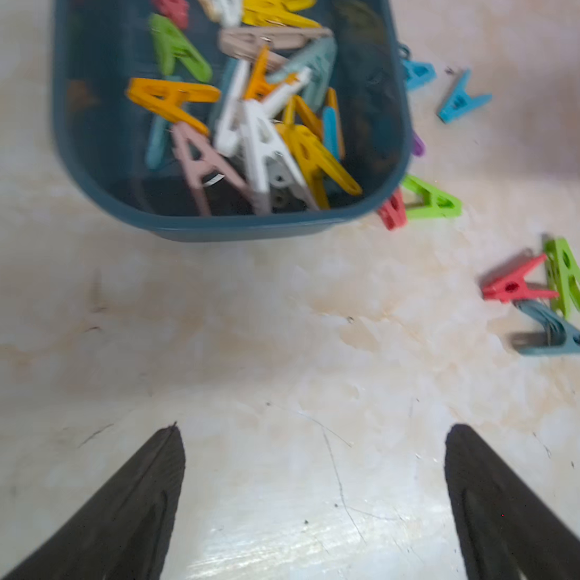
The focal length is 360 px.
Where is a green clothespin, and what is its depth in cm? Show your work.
Position in the image: (172, 44)
Edges: (159, 66), (189, 40)
Size in the image = sqrt((189 - 159)^2 + (66 - 40)^2) = 40 px
True size ≈ 2.5 cm
Distance = focal length * true size / size in the image = 360 * 2.5 / 40 = 22.5 cm
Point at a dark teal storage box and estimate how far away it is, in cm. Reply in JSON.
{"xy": [101, 29], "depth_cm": 18.3}
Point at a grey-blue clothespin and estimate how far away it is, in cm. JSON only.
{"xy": [565, 339], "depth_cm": 23.9}
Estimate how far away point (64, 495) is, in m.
0.168
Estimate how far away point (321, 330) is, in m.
0.214
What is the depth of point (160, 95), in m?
0.206
